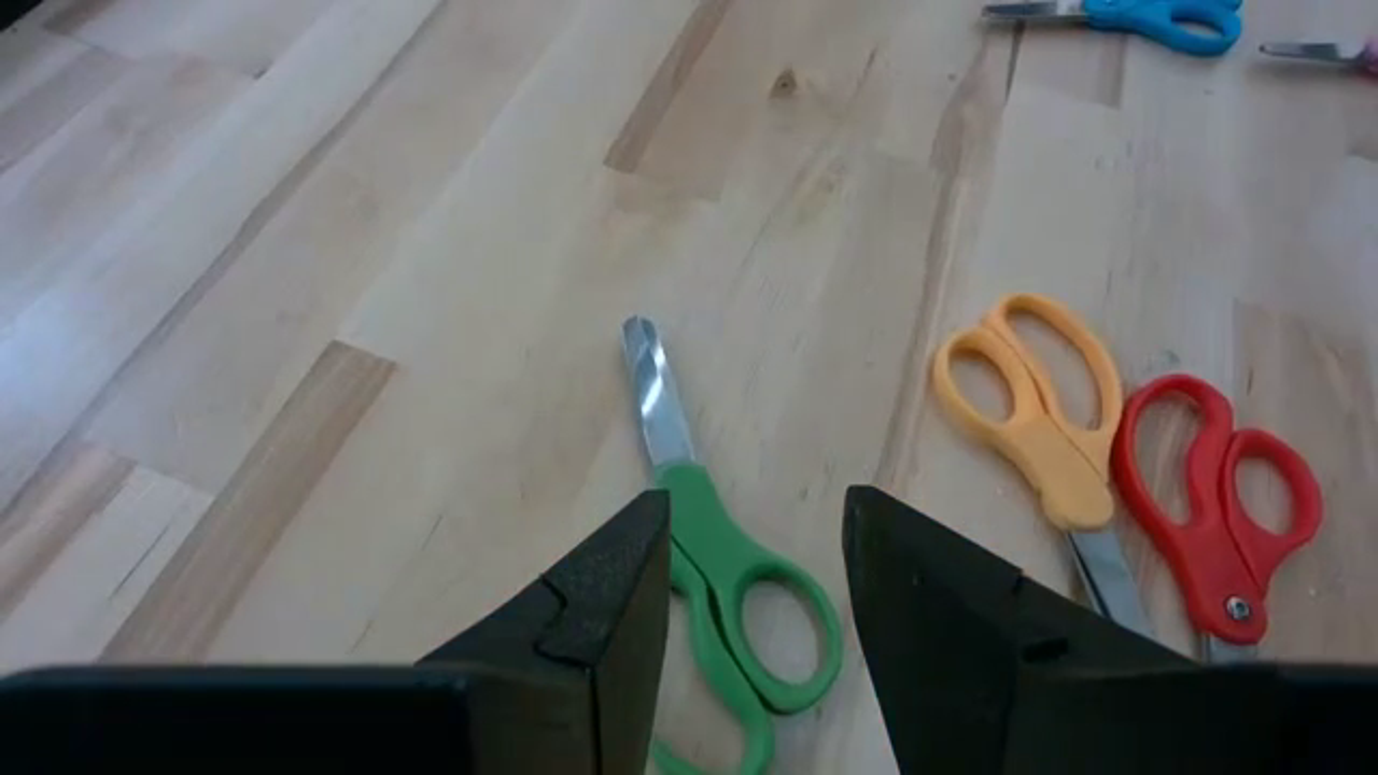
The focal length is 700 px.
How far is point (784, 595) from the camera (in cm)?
18.1
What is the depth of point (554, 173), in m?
0.245
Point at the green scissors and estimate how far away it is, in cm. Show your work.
Position in the image: (720, 560)
Endpoints: (641, 317), (796, 711)
Apparent size = √((796 − 641)² + (711 − 317)²) = 423 px
Real size ≈ 11.6 cm
Distance from the camera = focal length × real size ÷ apparent size = 700 × 11.6 ÷ 423 = 19.2 cm
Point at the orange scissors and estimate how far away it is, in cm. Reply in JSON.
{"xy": [1056, 451], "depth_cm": 19.8}
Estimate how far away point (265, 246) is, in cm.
22.3
